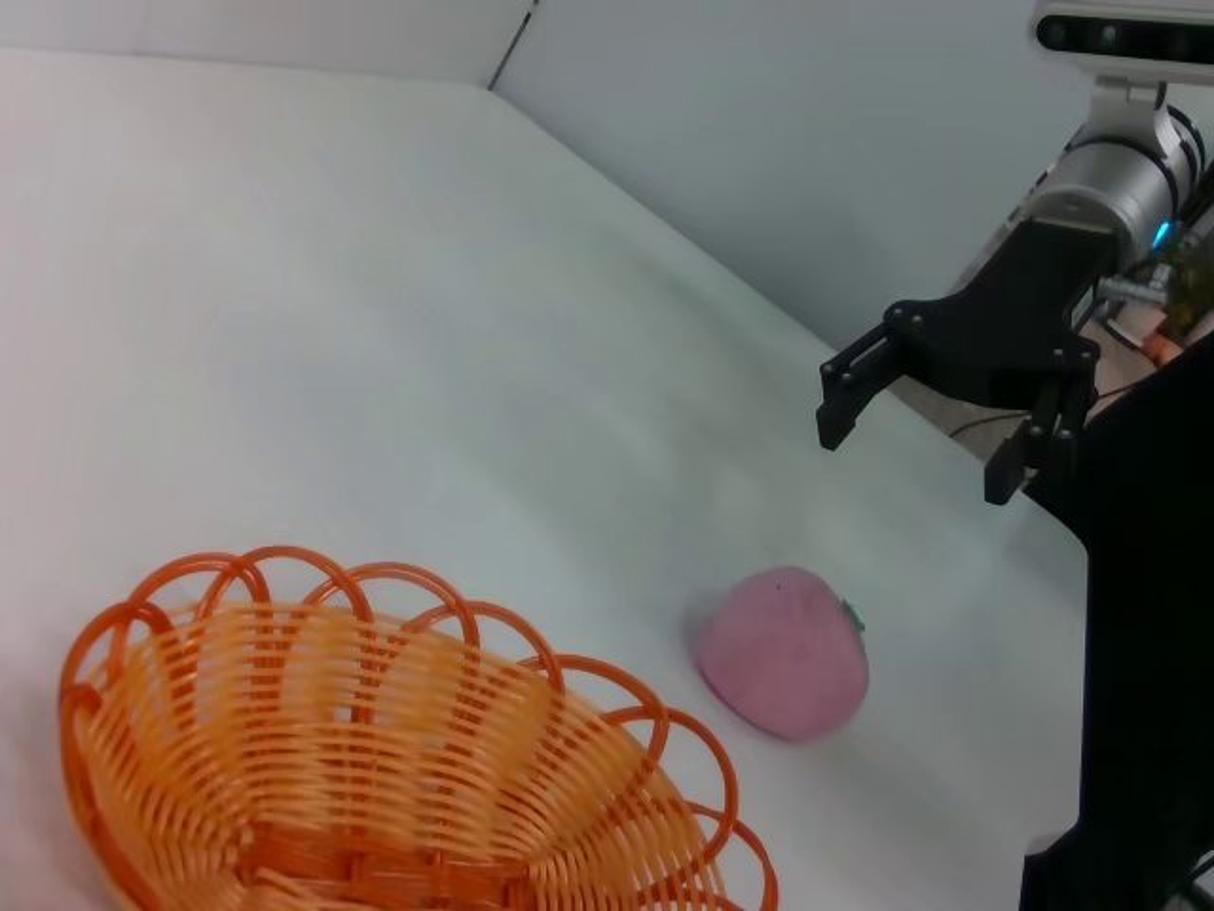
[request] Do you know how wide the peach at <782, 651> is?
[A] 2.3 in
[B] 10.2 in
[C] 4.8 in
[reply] [A]
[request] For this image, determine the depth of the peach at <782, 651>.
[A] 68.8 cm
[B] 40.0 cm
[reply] [B]
